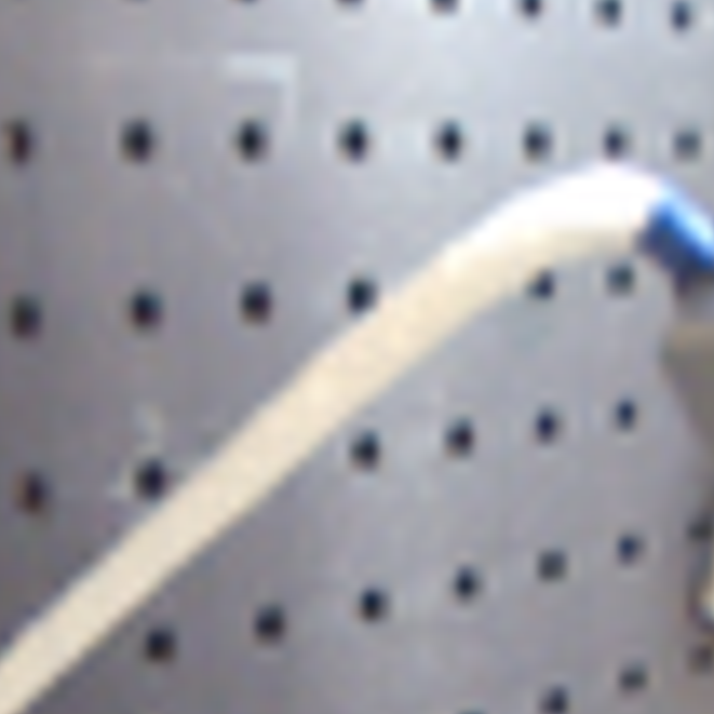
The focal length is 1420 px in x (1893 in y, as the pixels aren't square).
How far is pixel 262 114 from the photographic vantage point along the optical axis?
291mm

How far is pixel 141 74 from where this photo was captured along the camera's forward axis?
276 mm

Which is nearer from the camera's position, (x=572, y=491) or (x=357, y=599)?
(x=357, y=599)

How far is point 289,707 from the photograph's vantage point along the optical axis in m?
0.294

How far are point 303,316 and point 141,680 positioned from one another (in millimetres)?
66

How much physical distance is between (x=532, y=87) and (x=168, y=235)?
9.7 cm

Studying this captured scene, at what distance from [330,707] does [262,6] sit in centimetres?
11.2

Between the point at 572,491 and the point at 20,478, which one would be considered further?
the point at 572,491

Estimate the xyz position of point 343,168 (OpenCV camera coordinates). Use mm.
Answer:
(-3, -30, 301)

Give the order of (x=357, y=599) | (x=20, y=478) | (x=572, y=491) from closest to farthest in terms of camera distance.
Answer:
(x=20, y=478), (x=357, y=599), (x=572, y=491)

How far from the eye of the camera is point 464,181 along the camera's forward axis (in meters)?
0.318

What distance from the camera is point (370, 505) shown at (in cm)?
30.5

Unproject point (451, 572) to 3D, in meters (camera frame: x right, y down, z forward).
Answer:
(0.021, 0.036, 0.316)

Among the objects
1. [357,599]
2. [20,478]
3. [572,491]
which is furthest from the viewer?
[572,491]

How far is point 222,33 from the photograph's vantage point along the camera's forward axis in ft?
0.938

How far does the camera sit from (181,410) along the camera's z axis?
11.07 inches

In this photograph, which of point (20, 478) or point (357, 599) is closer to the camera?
point (20, 478)

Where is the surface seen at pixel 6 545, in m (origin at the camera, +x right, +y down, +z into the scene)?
(-0.066, 0.027, 0.261)

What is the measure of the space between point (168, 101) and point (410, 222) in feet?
0.199

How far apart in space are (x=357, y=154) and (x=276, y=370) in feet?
0.145

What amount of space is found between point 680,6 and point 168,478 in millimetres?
169

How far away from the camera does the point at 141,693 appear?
0.276 m

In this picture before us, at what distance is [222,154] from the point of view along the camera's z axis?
11.26 inches
